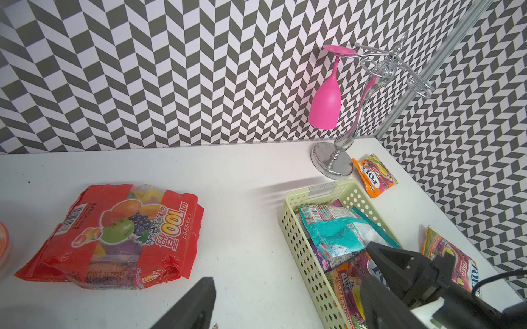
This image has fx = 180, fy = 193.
[request] How far must I push the gripper forward so the fingertips line up with the teal candy bag located at (341, 231)?
[reply] 8.4 inches.
[request] Looking at the image, does the red candy bag located at (123, 242) sit to the right of the end effector?
[reply] No.
[request] How far ahead along the tool axis is the red candy bag located at (123, 242) from the TCP?
[reply] 5.1 inches.
[request] Approach-axis distance from fingertips to the pale green perforated plastic basket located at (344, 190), please.
[reply] 13.7 inches.
[request] teleop check: sideways distance from claw to the teal candy bag located at (341, 231)?
[reply] 4.9 inches right.
